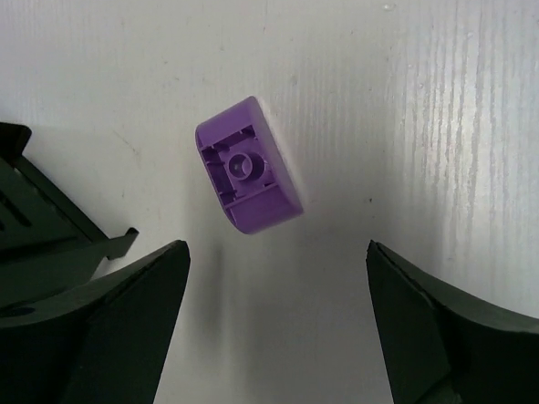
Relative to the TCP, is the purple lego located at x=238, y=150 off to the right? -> No
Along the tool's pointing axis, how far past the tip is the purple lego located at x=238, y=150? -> About 1.9in, forward only.
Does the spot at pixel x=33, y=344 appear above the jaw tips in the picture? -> No.
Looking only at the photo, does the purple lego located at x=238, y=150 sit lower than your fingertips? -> No.
